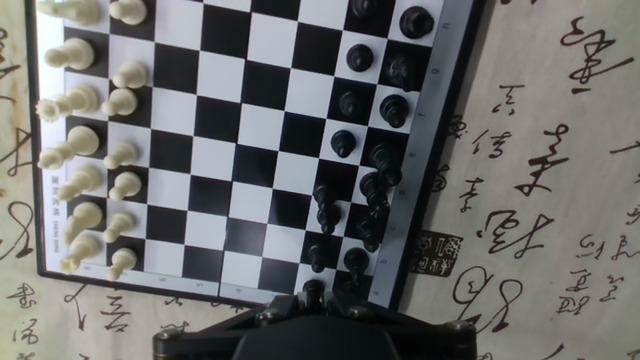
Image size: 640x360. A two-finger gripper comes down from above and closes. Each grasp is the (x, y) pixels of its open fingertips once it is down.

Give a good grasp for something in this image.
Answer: [[349, 160], [422, 159]]

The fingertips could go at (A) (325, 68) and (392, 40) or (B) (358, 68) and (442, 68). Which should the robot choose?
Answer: B

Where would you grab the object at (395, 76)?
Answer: [[368, 69], [432, 71]]

